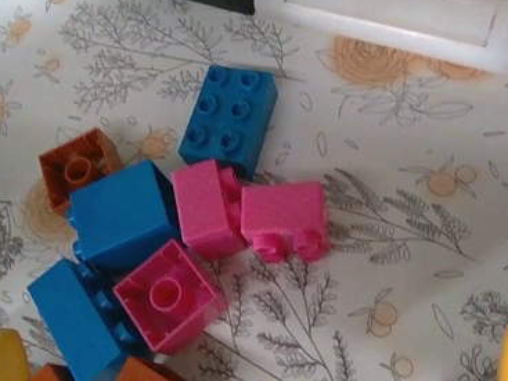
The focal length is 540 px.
[request] With the blue brick at [122, 216] as reference, choose right or left: where is the blue lego at [230, 119] in the image?
A. right
B. left
[reply] A
[request] Can you tell me whether moving the gripper 5 cm forward would bring its fingertips beyond the blue brick at [122, 216]?
A. Yes
B. No
[reply] B
[request] If the robot picked up the blue brick at [122, 216] and carried it over to the blue lego at [230, 119], would it move up or down in the image?
A. down
B. up
[reply] B
